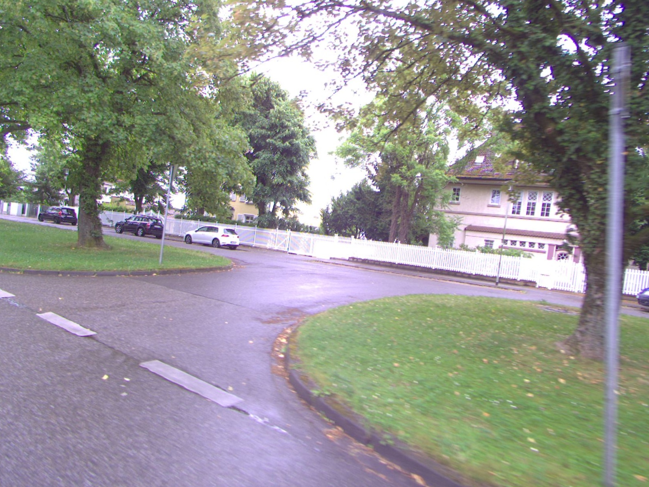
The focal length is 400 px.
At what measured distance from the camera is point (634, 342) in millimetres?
7754

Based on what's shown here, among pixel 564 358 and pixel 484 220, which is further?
pixel 484 220

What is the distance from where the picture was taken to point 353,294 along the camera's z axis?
438 inches

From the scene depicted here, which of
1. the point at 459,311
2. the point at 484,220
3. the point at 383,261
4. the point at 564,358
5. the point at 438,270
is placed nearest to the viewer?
the point at 564,358

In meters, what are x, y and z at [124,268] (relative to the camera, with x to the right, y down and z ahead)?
(-5.52, 0.69, 11.25)

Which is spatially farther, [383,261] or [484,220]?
[484,220]

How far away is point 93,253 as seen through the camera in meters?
13.5

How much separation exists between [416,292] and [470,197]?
65.1 ft

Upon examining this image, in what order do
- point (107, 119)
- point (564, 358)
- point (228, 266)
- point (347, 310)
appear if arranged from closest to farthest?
point (564, 358) < point (347, 310) < point (107, 119) < point (228, 266)

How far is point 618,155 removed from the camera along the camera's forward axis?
268 cm

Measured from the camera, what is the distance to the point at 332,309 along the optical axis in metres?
8.98

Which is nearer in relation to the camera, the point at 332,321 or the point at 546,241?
the point at 332,321

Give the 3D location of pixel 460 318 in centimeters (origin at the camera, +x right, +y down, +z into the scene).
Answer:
(291, 156, 846)

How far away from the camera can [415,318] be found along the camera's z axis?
26.5 feet

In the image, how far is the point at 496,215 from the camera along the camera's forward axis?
2929cm

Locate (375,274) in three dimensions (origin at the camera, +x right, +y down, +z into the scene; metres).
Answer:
(2.39, 1.40, 18.58)

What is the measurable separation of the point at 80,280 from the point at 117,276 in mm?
1176

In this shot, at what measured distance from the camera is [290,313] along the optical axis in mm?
8149

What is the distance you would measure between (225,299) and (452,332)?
4.83 meters

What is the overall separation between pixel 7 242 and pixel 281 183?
17.8 metres

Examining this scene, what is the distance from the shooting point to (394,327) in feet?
23.4

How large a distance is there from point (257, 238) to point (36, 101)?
21818 mm

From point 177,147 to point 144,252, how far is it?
404 cm
